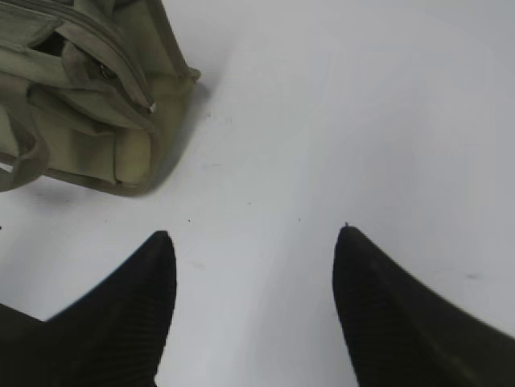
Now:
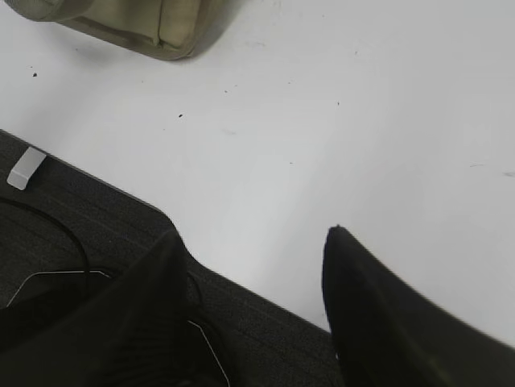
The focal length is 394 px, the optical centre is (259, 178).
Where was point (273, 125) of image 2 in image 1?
[235, 251]
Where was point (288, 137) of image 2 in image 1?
[251, 262]
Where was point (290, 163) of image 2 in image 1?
[256, 290]
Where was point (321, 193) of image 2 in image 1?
[288, 319]
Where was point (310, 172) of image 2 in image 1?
[275, 298]
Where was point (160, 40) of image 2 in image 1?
[117, 181]
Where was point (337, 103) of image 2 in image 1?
[294, 220]
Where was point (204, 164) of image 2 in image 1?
hidden
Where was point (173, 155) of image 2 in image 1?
hidden
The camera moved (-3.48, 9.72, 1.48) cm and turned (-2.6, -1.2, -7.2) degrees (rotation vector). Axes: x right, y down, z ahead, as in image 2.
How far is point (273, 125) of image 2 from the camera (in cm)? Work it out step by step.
Same point in image 1: (235, 251)
Lens distortion: small
Corrected for the turn = (235, 251) rotated by (2.6, 1.2, 7.2) degrees = (236, 230)
Parallax in y = 230 - 125 = 105 px
Pixels from centre = 230 - 178 = 52 px
Depth = (focal length · move down - pixels from centre · move ahead) / parallax = (394 · 9.72 - 52 · 1.48) / 105 = (3829.68 - 76.96) / 105 = 3752.72 / 105 = 35.7 cm
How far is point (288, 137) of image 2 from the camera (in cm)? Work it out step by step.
Same point in image 1: (251, 262)
Lens distortion: small
Corrected for the turn = (251, 262) rotated by (2.6, 1.2, 7.2) degrees = (250, 242)
Parallax in y = 242 - 137 = 105 px
Pixels from centre = 242 - 178 = 64 px
Depth = (focal length · move down - pixels from centre · move ahead) / parallax = (394 · 9.72 - 64 · 1.48) / 105 = (3829.68 - 94.72) / 105 = 3734.96 / 105 = 35.6 cm
